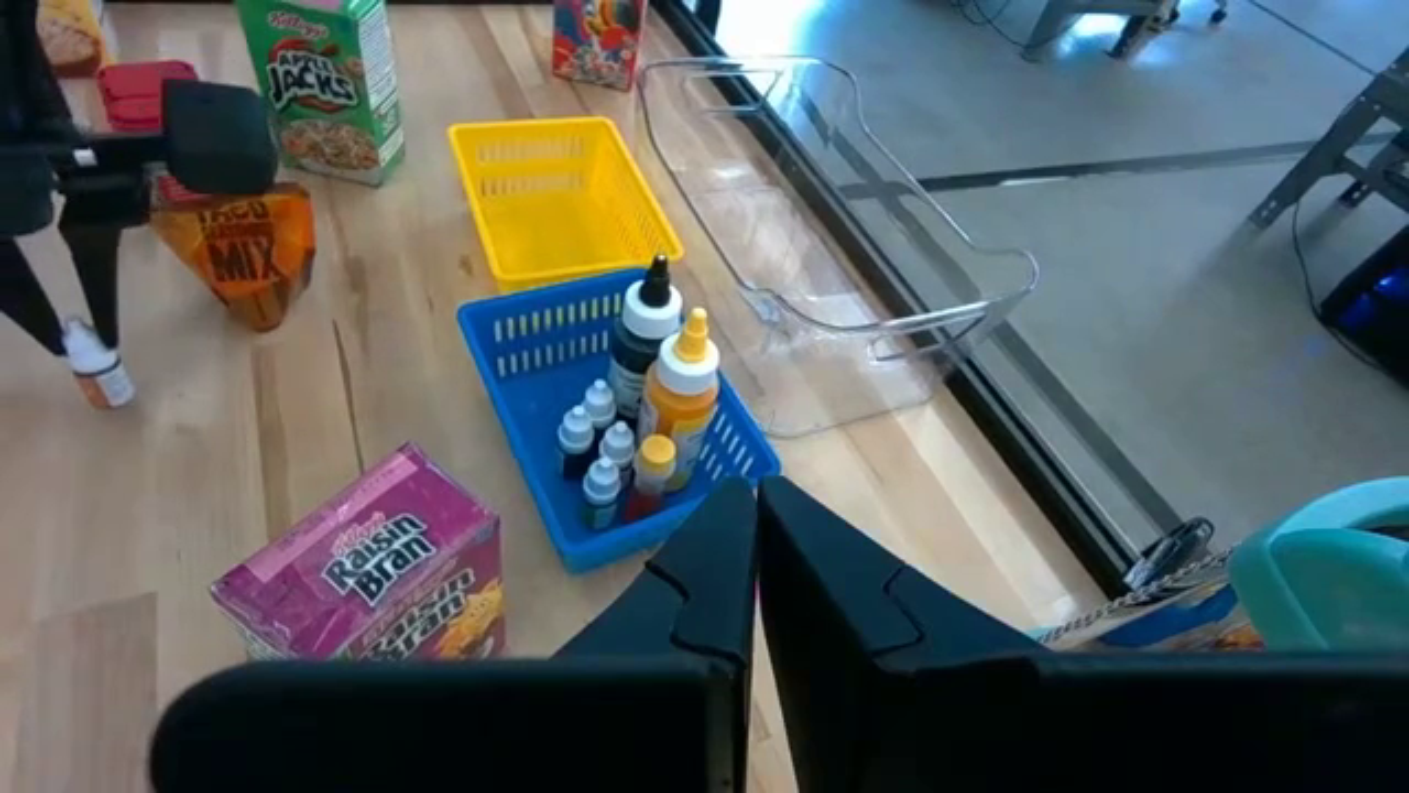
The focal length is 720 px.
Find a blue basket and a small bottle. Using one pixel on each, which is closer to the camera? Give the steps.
Blue basket: at (536, 331), depth ≈ 39.7 cm
Small bottle: at (95, 362), depth ≈ 33.0 cm
Comparison: 33.0 < 39.7
Closer to the camera: small bottle
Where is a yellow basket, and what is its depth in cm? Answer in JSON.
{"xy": [569, 219], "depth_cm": 51.3}
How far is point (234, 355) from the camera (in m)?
0.390
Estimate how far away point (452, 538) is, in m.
0.221
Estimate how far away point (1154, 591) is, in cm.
30.3
